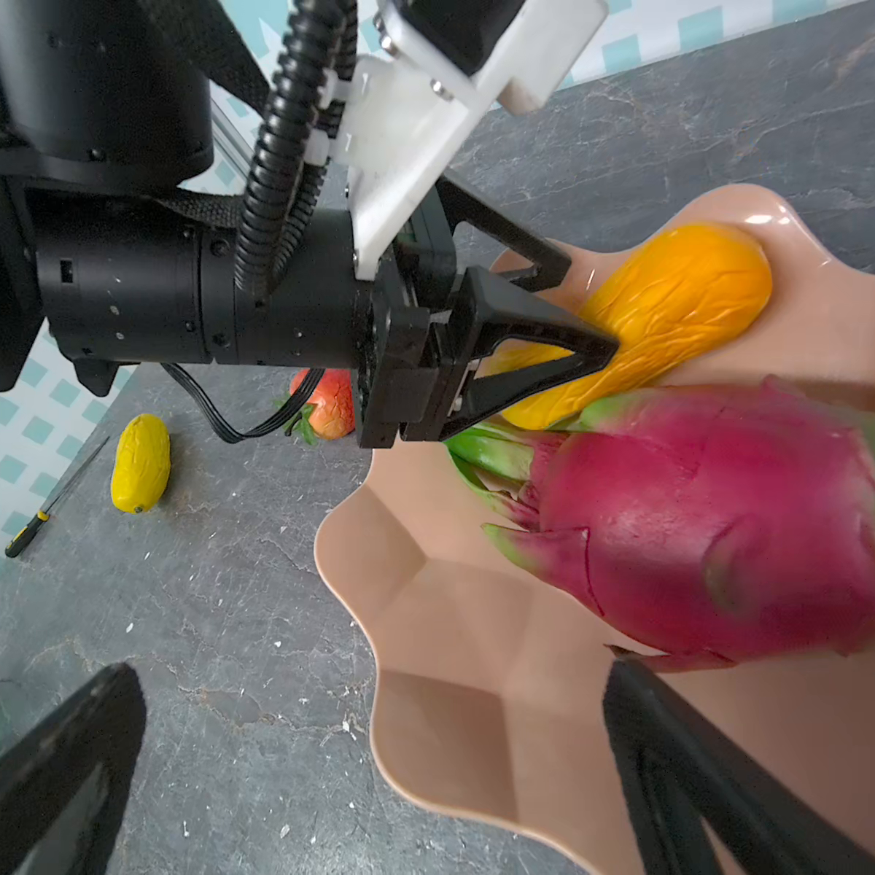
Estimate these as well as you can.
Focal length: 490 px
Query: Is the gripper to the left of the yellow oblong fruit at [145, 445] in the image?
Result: Nope.
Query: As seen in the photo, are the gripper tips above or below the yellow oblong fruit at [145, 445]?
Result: The gripper tips appear below the yellow oblong fruit at [145, 445] in the photo.
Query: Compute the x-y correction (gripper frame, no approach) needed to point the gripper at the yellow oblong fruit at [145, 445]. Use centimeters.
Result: Go 21.6 centimeters to the left and 14.7 centimeters down.
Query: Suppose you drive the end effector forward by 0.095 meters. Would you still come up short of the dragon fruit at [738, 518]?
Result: Nope.
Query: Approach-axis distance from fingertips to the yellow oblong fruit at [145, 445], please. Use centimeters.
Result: 35.2 centimeters along the approach axis.
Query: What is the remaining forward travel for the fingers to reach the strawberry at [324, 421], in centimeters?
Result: 24.8 centimeters from the fingertips.
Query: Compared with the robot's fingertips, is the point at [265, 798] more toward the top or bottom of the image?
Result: The point at [265, 798] is nearer the bottom of the image than the robot's fingertips.
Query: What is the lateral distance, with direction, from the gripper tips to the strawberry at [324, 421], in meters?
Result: I'd say 0.031 meters to the left.
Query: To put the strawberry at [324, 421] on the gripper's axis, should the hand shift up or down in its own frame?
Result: In gripper coordinates, the vertical direction toward the strawberry at [324, 421] is down.
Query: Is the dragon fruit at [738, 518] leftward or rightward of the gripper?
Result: My answer: right.
